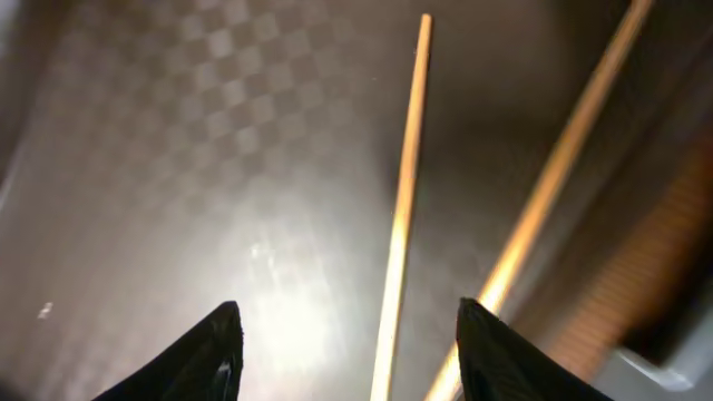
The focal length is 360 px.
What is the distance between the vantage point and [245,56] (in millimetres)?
178

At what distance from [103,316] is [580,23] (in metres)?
0.285

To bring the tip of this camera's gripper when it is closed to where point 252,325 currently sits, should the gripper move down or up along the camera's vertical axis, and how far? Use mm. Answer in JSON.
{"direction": "down", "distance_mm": 32}

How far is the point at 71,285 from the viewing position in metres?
0.205

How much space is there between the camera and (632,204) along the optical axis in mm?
158

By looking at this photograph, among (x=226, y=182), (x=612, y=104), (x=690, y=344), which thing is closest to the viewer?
(x=690, y=344)

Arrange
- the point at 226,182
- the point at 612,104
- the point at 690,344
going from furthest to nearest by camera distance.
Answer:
the point at 226,182 → the point at 612,104 → the point at 690,344

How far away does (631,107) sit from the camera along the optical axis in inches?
6.08

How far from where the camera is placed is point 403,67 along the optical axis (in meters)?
0.168

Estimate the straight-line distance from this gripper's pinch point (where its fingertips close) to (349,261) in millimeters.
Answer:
85

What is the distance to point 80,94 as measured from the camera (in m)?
0.193

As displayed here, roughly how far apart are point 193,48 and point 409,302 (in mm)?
167

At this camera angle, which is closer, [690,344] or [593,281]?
[690,344]

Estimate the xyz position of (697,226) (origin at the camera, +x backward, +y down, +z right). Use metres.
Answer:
(-0.154, 0.012, 0.148)

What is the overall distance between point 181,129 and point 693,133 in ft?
0.774

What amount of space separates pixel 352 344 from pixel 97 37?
20.9 centimetres

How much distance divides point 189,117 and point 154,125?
0.82 inches

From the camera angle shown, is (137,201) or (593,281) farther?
(137,201)

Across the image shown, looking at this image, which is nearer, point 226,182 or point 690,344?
point 690,344

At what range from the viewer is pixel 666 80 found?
15.1 centimetres

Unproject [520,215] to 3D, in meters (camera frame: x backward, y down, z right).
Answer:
(-0.166, 0.008, 0.077)

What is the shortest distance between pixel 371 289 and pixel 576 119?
0.122m

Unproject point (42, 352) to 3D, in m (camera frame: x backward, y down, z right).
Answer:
(-0.212, 0.091, -0.184)

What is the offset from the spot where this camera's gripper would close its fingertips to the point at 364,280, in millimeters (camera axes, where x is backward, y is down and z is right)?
(-85, 6, 6)

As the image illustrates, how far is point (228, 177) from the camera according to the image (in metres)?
0.185

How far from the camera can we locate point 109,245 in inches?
7.83

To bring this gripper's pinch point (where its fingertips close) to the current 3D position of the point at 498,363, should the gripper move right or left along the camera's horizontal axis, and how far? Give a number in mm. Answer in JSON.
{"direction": "right", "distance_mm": 26}
